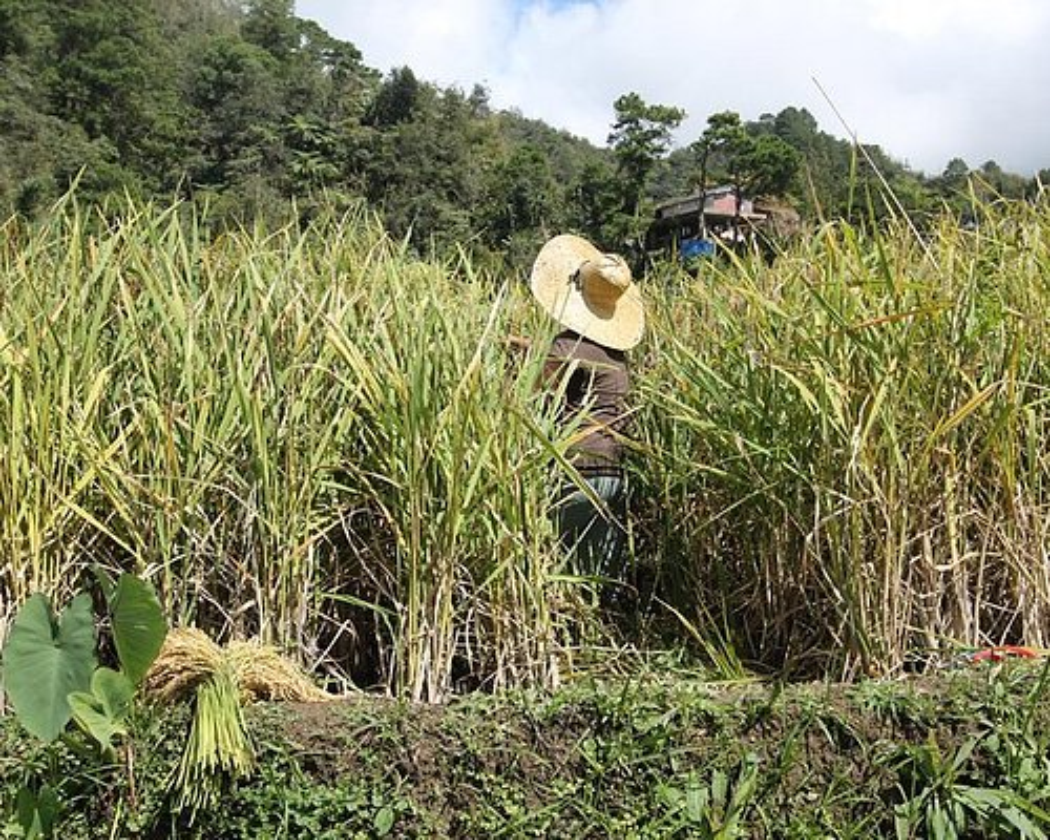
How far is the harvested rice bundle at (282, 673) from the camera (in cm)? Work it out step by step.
Endpoints: (223, 648), (333, 697)
Real size ≈ 22.2 cm
Size in the image = √((333 - 223)² + (697 - 648)²) = 120 px
Focal length ≈ 1110 px
Distance = focal length × real size / size in the image = 1110 × 22.2 / 120 = 205.3 cm
